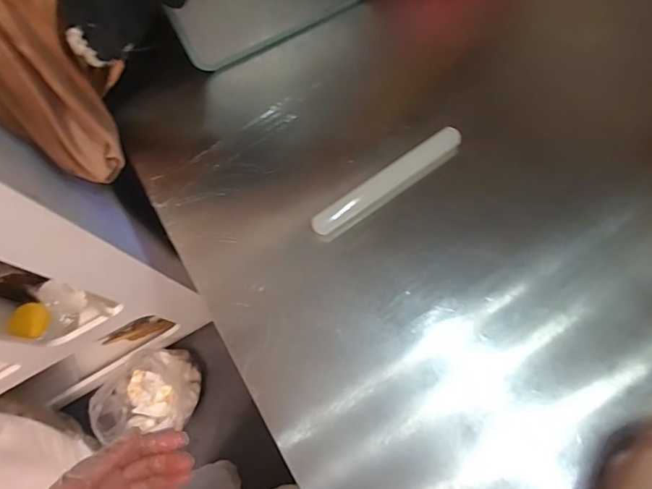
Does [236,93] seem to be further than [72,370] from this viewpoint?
No

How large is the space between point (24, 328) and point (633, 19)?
134.0 cm

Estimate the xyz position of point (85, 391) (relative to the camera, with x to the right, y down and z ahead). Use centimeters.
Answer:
(-68.5, 42.2, 131.7)

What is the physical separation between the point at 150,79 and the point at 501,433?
1.946m

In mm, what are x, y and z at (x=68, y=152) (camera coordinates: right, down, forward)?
(-346, -124, 621)

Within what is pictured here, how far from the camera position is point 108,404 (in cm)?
126.9

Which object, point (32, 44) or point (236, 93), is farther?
point (236, 93)

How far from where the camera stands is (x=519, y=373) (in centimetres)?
184.5

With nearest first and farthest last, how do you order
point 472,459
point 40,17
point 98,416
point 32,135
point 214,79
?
point 40,17 → point 32,135 → point 214,79 → point 98,416 → point 472,459

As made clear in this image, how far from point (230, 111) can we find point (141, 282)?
0.591m

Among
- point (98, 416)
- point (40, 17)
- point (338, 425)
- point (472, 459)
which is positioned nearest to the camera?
point (40, 17)

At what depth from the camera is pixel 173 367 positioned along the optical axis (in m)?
1.301

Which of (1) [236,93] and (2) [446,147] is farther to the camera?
(1) [236,93]

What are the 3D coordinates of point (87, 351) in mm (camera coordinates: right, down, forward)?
(-715, 324, 1382)

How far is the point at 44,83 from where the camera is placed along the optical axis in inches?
21.79

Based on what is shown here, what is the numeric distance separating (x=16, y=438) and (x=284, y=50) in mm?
1090

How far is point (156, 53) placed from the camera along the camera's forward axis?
67.1cm

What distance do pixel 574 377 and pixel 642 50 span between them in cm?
120.2

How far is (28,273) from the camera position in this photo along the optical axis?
920 millimetres

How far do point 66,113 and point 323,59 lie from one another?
0.385m

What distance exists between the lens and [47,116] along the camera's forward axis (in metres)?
0.582

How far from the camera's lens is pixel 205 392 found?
133.8 centimetres

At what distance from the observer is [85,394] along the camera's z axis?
4.329 ft
